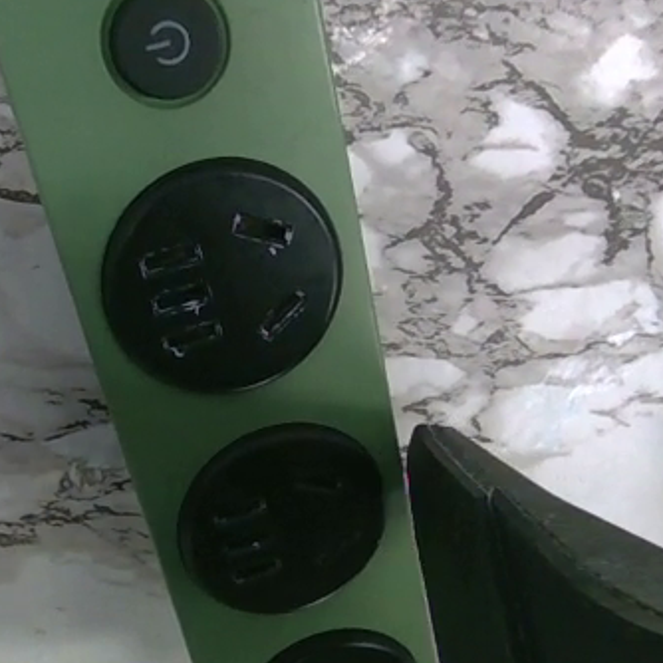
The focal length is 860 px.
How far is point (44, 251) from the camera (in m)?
0.152
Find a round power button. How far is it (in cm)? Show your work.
Position in the image: (163, 24)
Edge pixels: (108, 41), (225, 41)
Apparent span = 225 - 108 = 117 px
Actual span ≈ 1.6 cm
Depth = focal length * actual span / apparent span = 860 * 1.6 / 117 = 11.8 cm
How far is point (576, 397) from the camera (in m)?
0.191
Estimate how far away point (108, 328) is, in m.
0.129
